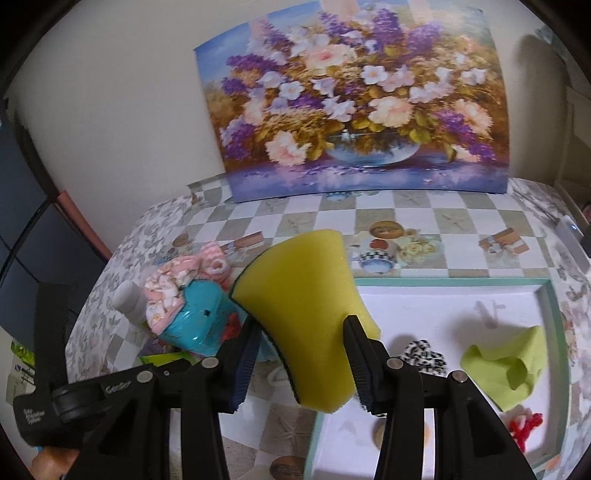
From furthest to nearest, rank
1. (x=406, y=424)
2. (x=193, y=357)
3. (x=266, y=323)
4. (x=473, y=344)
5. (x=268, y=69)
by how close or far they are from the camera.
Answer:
1. (x=268, y=69)
2. (x=193, y=357)
3. (x=473, y=344)
4. (x=266, y=323)
5. (x=406, y=424)

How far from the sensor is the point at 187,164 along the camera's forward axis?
558mm

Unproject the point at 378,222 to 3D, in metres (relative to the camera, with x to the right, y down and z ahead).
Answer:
(0.124, -0.059, 0.338)

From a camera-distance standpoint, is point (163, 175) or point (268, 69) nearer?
point (268, 69)

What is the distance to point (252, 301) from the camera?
0.102m

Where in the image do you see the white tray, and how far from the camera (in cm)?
[443, 292], 22.8 cm

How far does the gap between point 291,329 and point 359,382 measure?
39 mm

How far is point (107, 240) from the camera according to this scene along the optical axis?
3.629 ft

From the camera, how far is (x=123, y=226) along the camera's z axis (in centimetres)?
91.1

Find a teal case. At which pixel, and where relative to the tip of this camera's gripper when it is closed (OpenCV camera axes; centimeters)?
[192,325], offset (-10.9, 2.9, 7.5)

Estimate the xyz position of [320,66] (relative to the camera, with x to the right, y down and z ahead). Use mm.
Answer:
(35, -330, 281)

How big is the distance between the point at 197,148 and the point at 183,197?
0.189 metres

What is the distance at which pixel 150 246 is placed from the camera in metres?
0.515

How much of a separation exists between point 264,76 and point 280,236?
0.308 meters

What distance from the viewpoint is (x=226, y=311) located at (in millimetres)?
239

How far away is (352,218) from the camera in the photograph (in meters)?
0.360

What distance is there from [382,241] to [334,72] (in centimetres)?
29.7

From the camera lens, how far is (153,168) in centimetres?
59.1

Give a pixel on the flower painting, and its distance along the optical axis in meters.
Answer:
(355,111), 0.317 meters

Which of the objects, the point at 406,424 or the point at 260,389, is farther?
the point at 260,389

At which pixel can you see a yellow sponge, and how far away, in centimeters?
[307,307], 10.3 centimeters
